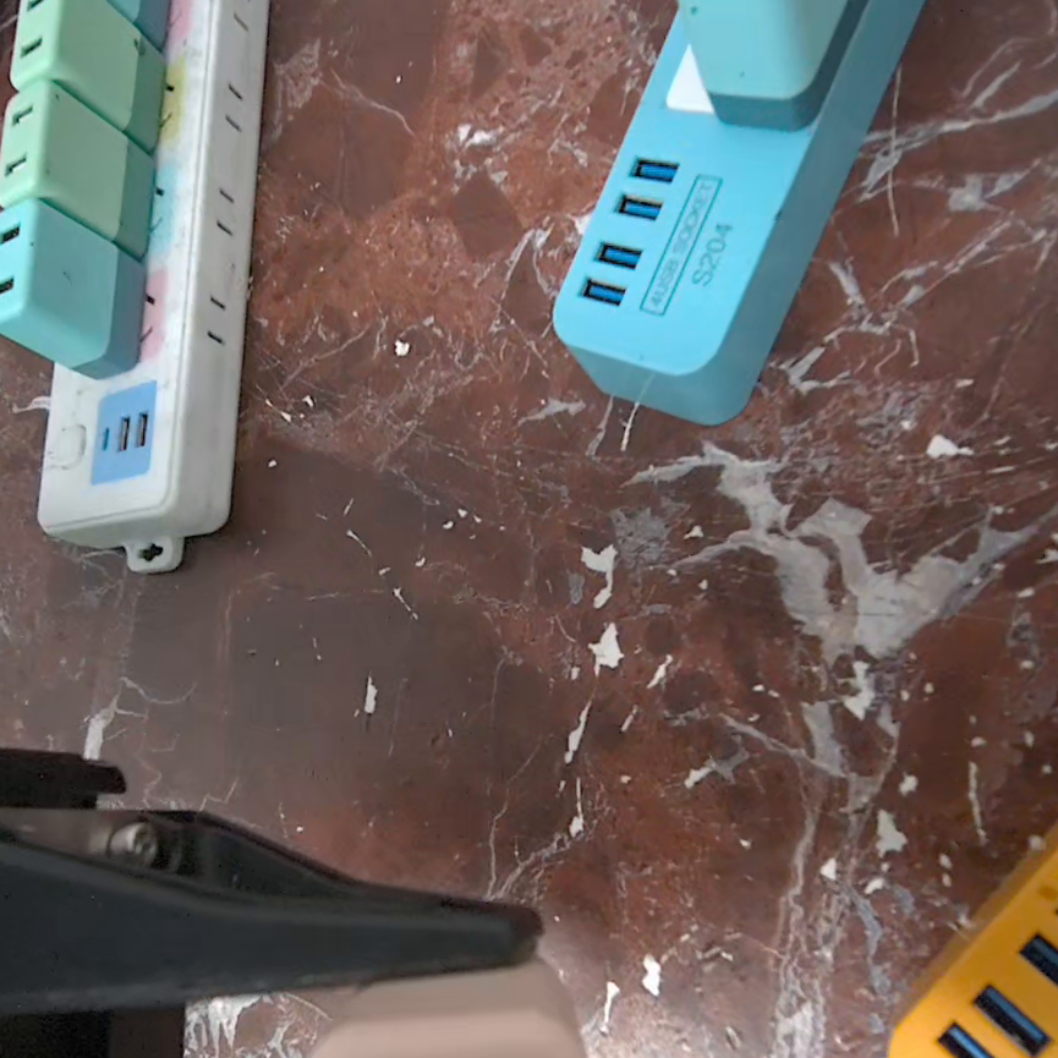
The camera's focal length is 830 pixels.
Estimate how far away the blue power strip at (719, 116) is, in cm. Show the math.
Physical size ≈ 5.6 cm
Edges: (648, 85), (848, 174)
Apparent size = √((848 - 648)² + (174 - 85)²) = 219 px
Depth = focal length × physical size / apparent size = 830 × 5.6 / 219 = 21.2 cm
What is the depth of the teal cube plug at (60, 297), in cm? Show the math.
Physical size ≈ 4.5 cm
Edges: (34, 350), (94, 233)
Apparent size = √((94 - 34)² + (350 - 233)²) = 131 px
Depth = focal length × physical size / apparent size = 830 × 4.5 / 131 = 28.5 cm
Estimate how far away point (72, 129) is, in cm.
29.1
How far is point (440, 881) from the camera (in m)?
0.25
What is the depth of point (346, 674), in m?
0.28
